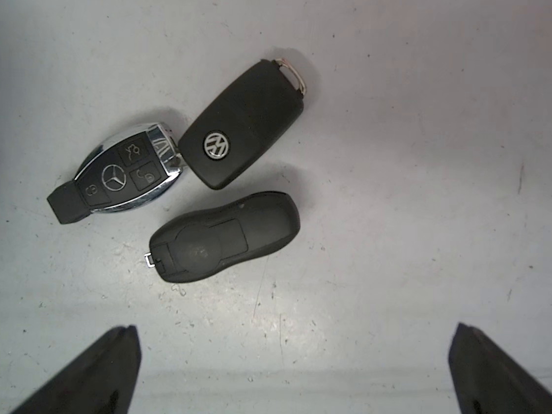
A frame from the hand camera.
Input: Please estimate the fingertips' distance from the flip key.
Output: 11.2 centimeters
